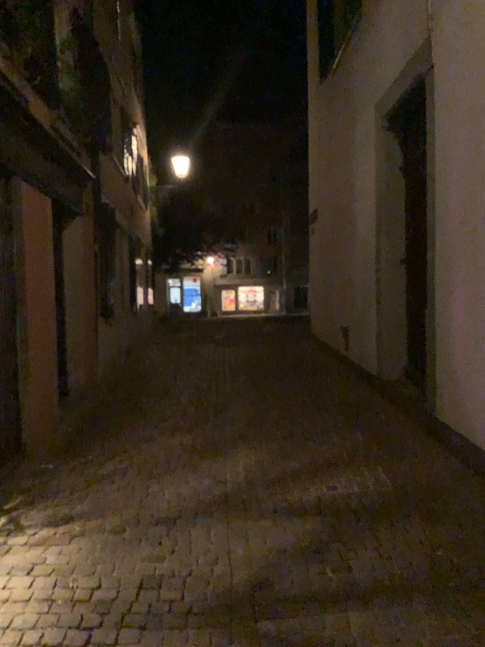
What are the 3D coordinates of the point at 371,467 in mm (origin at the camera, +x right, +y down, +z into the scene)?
(899, 1045, 3764)

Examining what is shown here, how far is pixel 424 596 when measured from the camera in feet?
7.60

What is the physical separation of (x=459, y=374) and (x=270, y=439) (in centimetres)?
157

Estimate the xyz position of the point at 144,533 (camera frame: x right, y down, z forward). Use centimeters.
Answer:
(-53, 117, 293)

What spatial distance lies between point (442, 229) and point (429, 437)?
5.32ft

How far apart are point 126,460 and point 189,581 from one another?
5.42 feet

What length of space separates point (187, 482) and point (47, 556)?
1119 mm

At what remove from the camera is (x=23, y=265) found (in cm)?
409

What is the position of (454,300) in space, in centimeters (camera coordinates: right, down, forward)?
(158, -12, 402)

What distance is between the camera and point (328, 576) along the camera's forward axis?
249cm

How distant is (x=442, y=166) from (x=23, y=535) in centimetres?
372

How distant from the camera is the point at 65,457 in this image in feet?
13.3

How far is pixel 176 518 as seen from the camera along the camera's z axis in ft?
10.2

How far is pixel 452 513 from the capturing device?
3.05 meters

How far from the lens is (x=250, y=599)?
2.36 m

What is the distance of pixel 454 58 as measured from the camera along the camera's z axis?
3824 mm

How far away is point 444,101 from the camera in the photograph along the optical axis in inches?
156

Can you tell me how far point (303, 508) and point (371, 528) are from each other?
450mm
